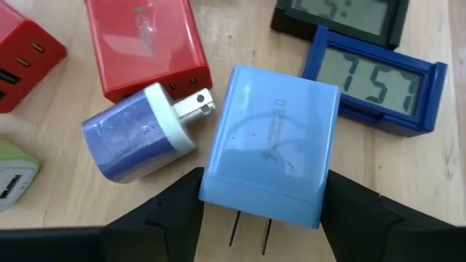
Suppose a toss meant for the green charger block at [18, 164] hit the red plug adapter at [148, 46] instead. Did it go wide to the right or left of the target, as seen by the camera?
right

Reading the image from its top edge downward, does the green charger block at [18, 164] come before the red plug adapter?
no

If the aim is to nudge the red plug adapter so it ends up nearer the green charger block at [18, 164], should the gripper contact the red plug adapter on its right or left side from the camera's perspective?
right

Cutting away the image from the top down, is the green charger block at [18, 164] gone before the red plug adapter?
no

